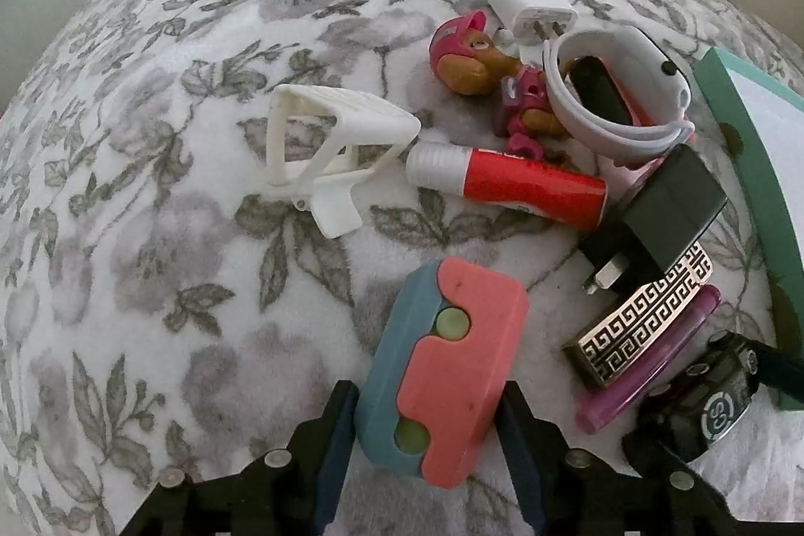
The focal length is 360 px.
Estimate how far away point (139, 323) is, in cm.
12.7
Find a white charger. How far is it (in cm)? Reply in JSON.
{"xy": [532, 5], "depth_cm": 13.8}
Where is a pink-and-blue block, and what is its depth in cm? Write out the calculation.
Position in the image: (445, 365)
Opposite edges: (402, 473), (478, 265)
Apparent size = √((478 - 402)² + (473 - 265)²) = 221 px
Physical size ≈ 6.7 cm
Distance = focal length · physical size / apparent size = 360 · 6.7 / 221 = 10.9 cm
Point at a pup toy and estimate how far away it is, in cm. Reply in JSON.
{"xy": [496, 69], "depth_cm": 12.5}
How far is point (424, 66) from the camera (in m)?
0.155
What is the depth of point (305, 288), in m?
0.130
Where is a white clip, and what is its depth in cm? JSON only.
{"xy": [330, 152], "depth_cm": 9.6}
